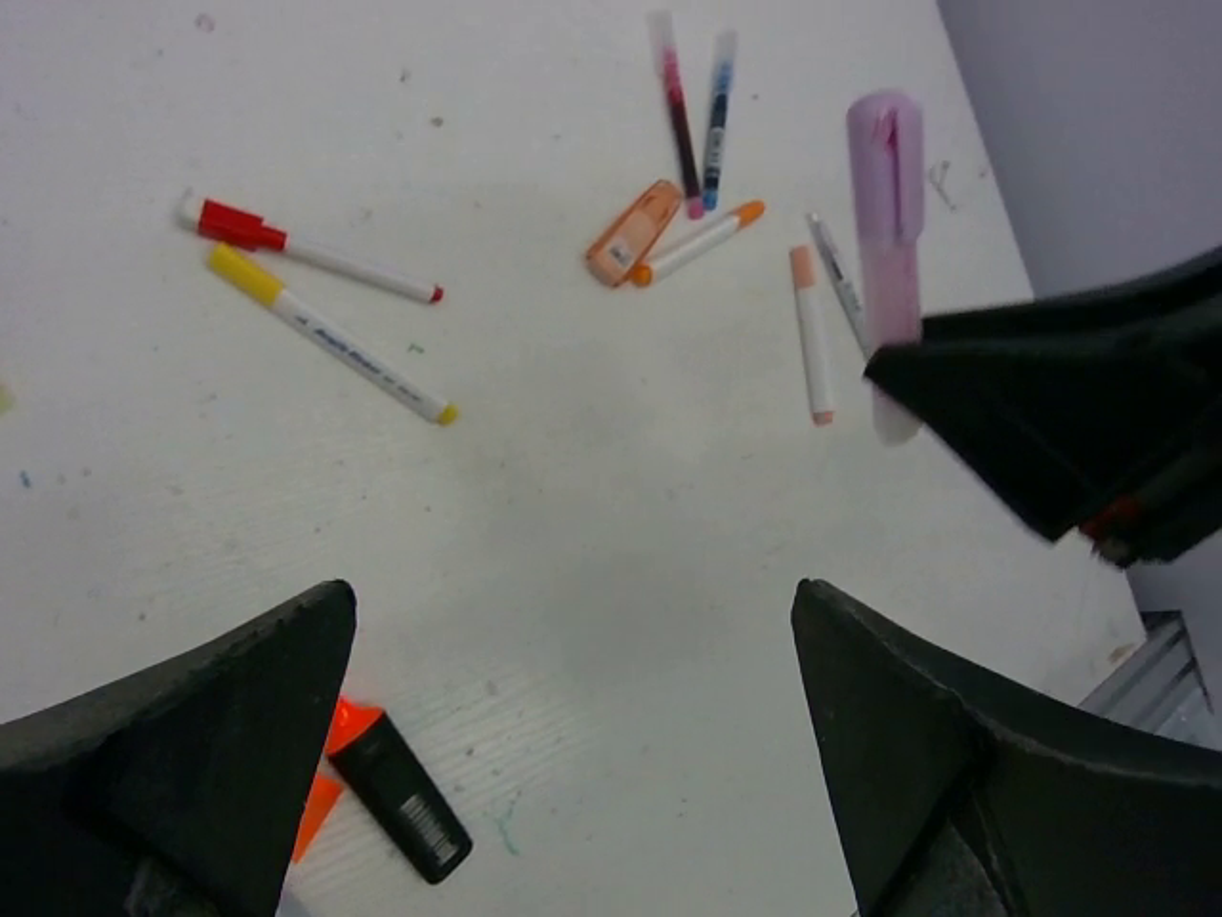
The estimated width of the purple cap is 21 millimetres.
